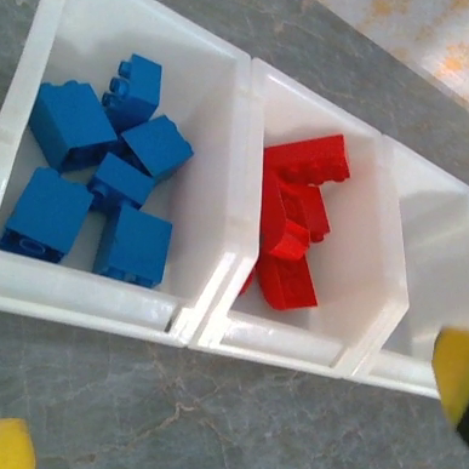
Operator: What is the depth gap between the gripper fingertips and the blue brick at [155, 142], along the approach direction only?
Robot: Roughly 227 millimetres
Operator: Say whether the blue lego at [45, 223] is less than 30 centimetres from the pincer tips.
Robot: Yep
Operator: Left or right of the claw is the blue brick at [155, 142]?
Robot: Left
